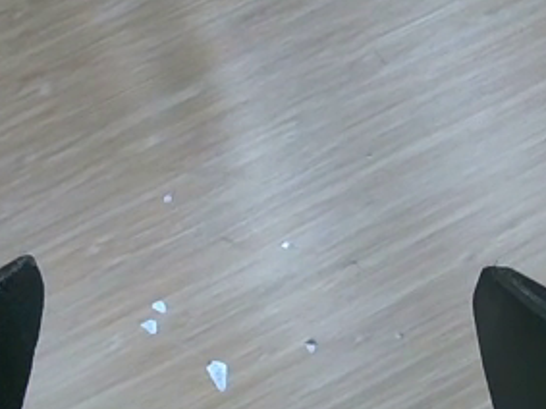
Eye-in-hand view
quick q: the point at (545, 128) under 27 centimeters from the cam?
No
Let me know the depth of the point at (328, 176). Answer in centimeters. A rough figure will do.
Roughly 36 centimeters
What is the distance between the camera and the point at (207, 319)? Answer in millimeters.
Roughly 360 millimeters
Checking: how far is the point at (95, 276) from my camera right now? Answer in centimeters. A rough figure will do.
Roughly 35 centimeters
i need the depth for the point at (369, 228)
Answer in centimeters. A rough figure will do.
Roughly 37 centimeters
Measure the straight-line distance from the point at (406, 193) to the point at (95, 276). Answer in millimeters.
Roughly 151 millimeters
